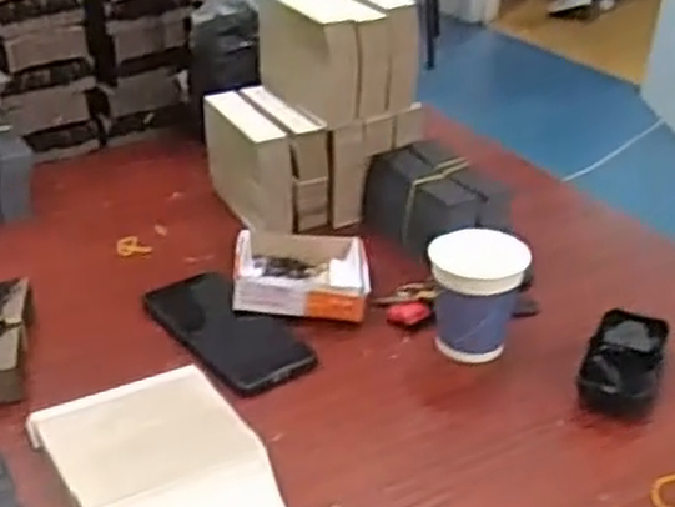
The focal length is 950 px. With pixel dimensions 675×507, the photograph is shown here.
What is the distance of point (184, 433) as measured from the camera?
63.7cm

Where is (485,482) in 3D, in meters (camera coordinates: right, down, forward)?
(0.102, 0.158, 0.660)

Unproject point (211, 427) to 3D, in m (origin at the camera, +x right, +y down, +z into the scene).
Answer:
(-0.087, 0.120, 0.645)

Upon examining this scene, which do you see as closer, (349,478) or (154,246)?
(349,478)

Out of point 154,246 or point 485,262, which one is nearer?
point 485,262

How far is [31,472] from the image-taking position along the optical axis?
65.1 centimetres

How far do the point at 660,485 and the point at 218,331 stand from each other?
35.8 centimetres

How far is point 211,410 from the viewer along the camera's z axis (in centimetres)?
65.8

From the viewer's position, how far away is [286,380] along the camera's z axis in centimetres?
73.9

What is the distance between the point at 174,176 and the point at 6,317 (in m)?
0.344

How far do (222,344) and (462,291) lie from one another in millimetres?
199

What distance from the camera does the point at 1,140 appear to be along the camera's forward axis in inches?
37.43

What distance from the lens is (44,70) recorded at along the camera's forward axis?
102.6cm

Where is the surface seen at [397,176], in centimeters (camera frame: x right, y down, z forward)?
(5.7, -7.4, 92.8)

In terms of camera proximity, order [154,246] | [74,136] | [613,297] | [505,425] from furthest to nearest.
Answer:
[74,136] → [154,246] → [613,297] → [505,425]

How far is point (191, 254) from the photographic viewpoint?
89.8 centimetres

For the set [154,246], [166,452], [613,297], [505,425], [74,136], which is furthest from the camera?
[74,136]

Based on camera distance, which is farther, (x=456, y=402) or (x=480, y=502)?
(x=456, y=402)

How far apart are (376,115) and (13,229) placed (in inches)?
15.08

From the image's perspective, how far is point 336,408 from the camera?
28.39 inches

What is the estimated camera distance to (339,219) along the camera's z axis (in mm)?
957

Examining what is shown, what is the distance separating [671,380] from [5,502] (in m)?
0.497

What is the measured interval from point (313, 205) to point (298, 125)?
87mm
